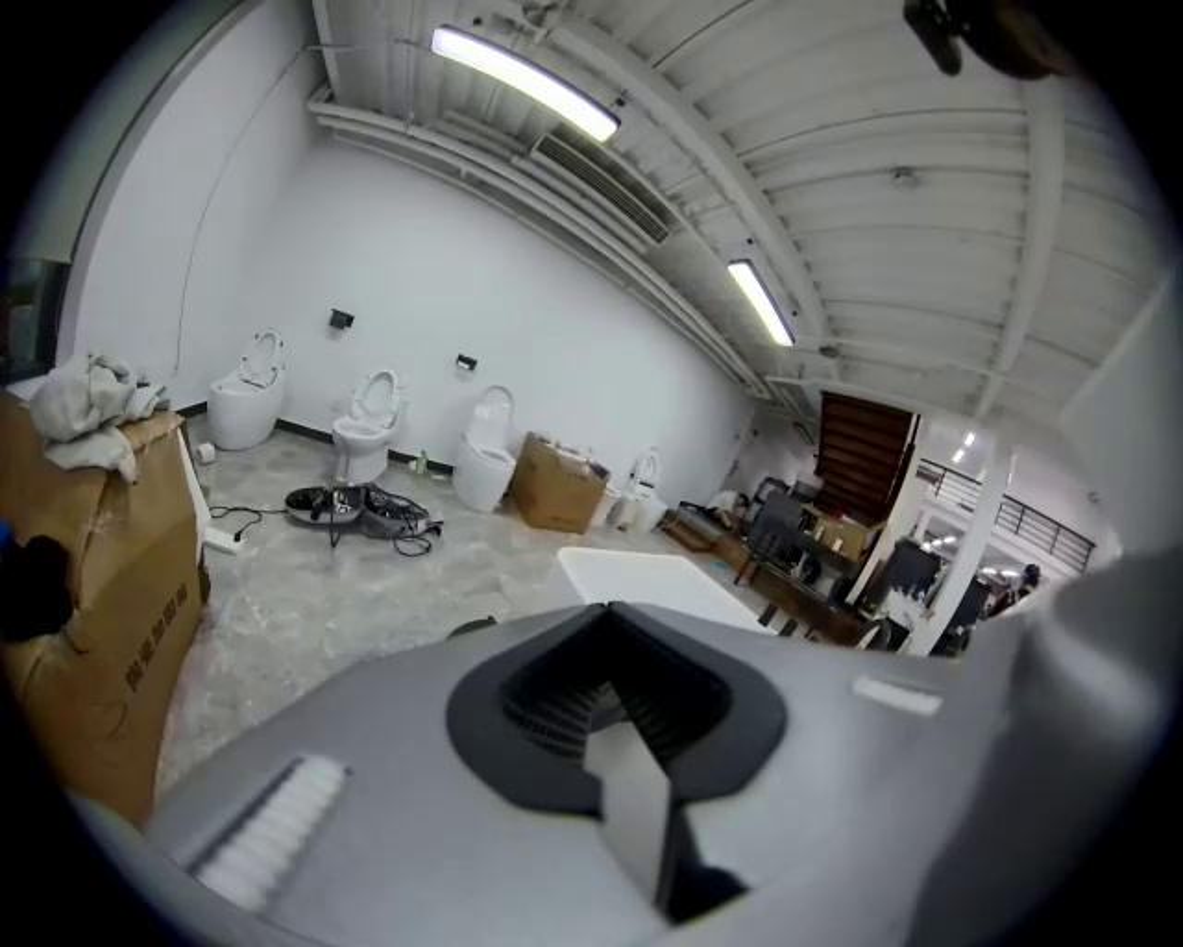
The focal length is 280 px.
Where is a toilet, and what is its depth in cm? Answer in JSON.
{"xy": [483, 472], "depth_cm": 199.9}
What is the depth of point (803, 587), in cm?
243.9
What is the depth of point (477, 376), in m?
2.308
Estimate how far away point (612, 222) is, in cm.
181.9
